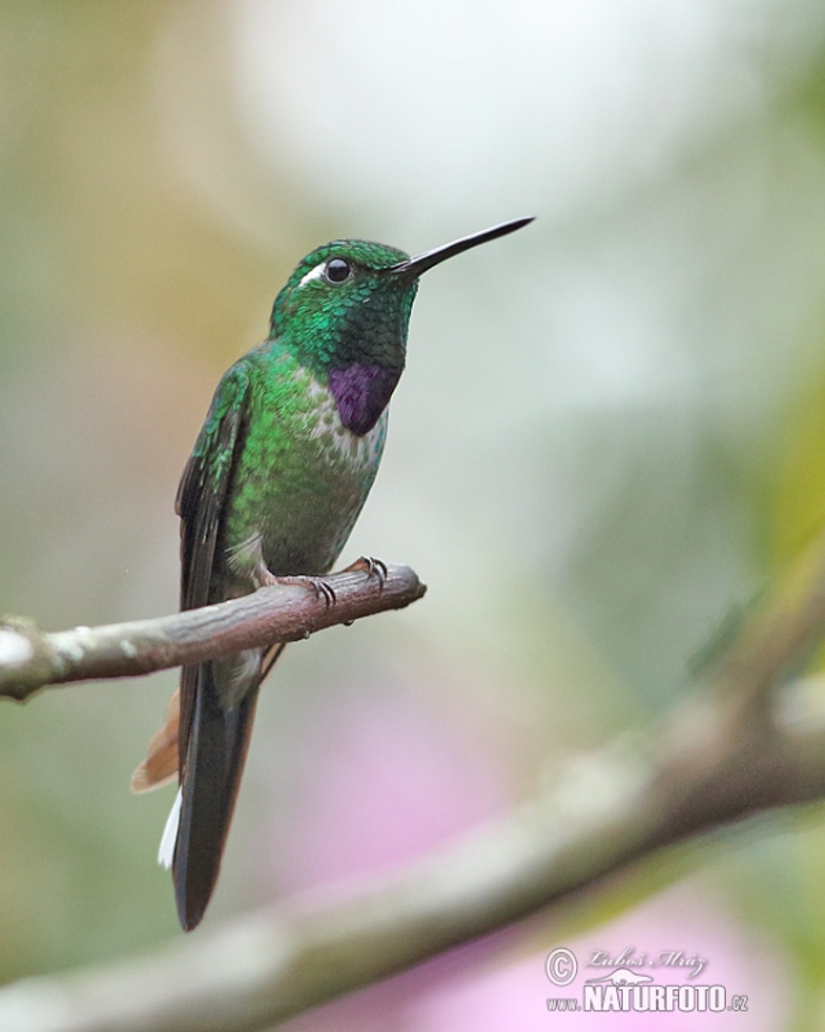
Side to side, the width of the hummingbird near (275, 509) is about 2.6 centimeters.
